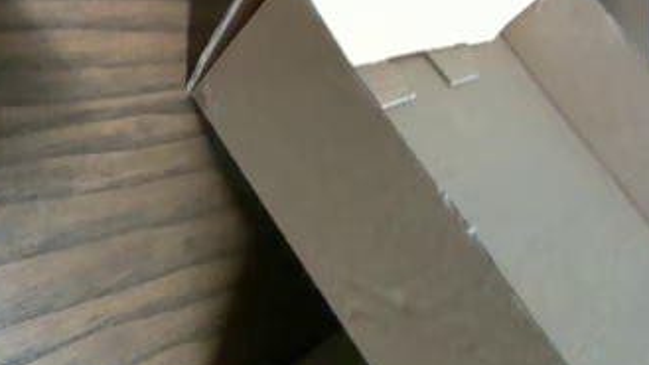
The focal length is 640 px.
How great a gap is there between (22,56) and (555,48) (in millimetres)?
234

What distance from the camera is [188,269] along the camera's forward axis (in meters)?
0.157

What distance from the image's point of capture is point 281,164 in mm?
135

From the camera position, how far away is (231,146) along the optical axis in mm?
141

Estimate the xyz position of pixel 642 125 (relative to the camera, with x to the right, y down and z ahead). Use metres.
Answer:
(0.125, -0.023, 0.275)

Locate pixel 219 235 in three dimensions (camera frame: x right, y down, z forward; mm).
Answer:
(-28, 14, 165)

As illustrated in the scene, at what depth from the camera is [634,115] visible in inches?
10.86

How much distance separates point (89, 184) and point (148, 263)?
0.092 feet

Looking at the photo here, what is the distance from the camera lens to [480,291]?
0.118 meters

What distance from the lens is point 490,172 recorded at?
0.224m

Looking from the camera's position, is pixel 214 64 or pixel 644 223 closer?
pixel 214 64

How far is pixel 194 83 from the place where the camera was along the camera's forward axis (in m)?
0.142

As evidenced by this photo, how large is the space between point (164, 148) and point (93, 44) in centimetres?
3.1

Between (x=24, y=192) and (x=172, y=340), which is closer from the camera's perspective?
(x=24, y=192)

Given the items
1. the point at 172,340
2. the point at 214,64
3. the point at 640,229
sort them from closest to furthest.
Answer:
the point at 214,64 < the point at 172,340 < the point at 640,229

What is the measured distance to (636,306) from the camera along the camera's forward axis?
23.1cm

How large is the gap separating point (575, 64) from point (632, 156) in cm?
4.4

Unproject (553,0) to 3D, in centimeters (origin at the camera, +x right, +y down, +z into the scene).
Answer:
(9.3, -7.6, 28.1)

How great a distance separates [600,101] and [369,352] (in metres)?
0.190

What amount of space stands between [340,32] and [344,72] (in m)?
0.051

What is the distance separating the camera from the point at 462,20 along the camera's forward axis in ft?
0.773

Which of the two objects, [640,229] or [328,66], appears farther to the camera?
[640,229]

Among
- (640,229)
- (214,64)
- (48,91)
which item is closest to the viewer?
(48,91)
